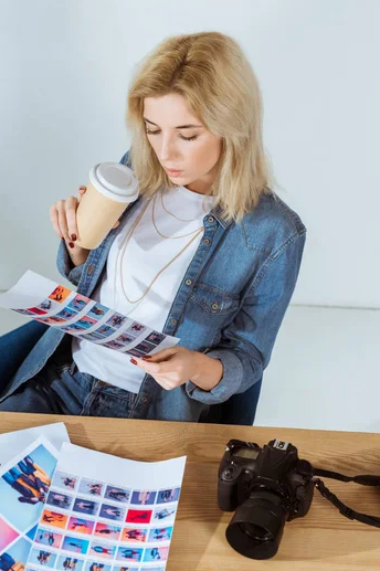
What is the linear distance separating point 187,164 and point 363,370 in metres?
1.38

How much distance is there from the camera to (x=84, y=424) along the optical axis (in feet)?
3.80

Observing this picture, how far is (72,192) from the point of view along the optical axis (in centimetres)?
227

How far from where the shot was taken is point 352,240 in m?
2.42

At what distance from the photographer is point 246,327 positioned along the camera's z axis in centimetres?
138

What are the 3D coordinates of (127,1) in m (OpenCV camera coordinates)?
(-0.16, -0.75, 1.91)

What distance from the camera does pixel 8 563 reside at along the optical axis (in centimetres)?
95

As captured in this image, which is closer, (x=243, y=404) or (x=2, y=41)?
(x=243, y=404)

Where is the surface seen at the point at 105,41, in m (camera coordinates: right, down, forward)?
(-0.23, -0.67, 1.98)

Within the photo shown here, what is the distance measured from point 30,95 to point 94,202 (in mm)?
1043

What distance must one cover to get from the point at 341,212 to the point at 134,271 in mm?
1135

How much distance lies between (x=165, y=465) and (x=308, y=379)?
1.33 meters

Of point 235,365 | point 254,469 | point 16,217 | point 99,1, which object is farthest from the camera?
point 16,217

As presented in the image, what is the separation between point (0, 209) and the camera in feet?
7.61

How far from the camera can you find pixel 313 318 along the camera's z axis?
2592mm

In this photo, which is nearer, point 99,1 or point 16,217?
point 99,1

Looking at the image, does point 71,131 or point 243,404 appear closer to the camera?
point 243,404

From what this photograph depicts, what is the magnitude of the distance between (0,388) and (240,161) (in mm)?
652

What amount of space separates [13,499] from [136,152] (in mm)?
695

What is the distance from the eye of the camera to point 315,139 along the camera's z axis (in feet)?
7.12

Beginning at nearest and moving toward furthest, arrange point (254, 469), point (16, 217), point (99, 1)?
point (254, 469), point (99, 1), point (16, 217)

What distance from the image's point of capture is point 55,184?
2267 millimetres

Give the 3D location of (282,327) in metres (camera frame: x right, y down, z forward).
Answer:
(0.32, 0.15, 2.57)
